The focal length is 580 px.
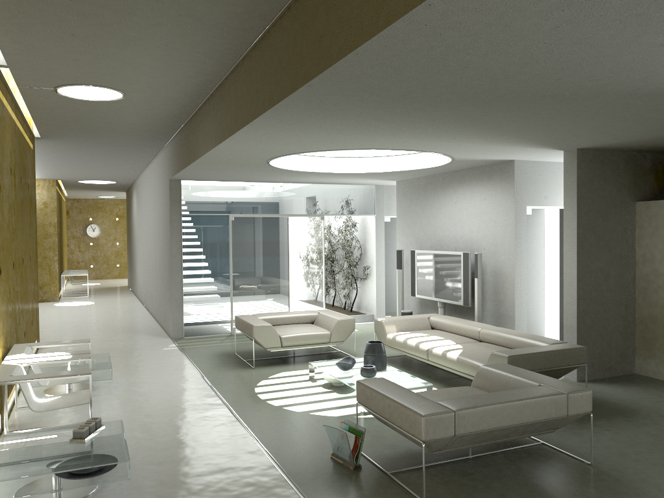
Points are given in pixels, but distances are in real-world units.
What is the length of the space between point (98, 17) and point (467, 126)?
3.13 metres

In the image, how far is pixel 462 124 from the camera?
5078 mm

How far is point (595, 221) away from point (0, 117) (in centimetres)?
642

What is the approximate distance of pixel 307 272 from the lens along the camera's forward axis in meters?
10.7

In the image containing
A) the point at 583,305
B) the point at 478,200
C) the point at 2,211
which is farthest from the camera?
the point at 478,200

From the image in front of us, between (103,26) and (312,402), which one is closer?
(103,26)

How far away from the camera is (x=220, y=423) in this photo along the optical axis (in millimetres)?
5355

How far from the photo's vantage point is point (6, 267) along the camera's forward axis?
18.3ft

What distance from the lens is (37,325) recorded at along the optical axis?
894 cm

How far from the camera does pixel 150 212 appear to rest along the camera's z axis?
12.7 m

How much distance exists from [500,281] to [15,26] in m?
6.25

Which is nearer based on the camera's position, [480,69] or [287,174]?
[480,69]

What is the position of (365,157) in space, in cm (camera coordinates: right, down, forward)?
(52, -142, 888)

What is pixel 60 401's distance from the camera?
484 cm

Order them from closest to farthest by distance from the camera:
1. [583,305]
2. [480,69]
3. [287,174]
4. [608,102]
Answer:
[480,69] < [608,102] < [583,305] < [287,174]

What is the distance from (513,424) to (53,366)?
5043 millimetres

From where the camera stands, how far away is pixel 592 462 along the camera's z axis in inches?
171

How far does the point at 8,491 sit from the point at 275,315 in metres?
5.01

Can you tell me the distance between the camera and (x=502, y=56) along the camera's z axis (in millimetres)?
3120

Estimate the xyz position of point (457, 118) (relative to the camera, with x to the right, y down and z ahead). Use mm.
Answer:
(1045, -1088, 4788)

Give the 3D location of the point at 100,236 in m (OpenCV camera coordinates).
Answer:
(-9.39, -0.51, 23.28)

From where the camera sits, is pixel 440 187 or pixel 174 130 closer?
pixel 174 130

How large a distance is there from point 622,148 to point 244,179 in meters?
5.87
